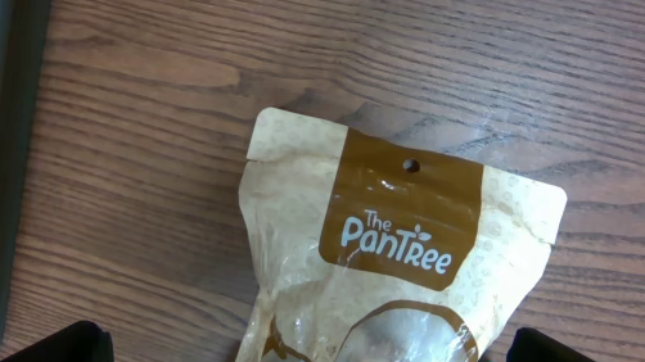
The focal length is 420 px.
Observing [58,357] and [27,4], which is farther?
[27,4]

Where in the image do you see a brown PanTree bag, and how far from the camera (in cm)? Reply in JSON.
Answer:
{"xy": [406, 276], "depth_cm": 18.6}

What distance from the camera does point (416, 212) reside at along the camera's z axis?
7.32 inches

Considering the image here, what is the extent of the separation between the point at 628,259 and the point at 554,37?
0.372 feet

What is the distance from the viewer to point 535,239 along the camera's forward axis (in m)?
0.203

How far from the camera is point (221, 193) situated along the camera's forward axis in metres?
0.224

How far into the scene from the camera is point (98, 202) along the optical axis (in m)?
0.231

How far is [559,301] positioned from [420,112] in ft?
0.387

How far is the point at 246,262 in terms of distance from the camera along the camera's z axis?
0.226 meters

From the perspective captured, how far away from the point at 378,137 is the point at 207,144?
90mm

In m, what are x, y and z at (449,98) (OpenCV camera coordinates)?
(0.062, -0.040, 0.209)

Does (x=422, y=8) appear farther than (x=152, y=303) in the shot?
No

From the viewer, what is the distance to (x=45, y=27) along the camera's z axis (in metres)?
0.224

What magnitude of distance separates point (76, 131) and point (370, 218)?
0.172 metres

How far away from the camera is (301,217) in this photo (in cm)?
18.4

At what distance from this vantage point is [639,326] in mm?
209

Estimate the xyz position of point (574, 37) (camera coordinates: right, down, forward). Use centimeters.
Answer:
(11.8, -6.7, 20.2)

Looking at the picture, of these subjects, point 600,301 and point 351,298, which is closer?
point 351,298
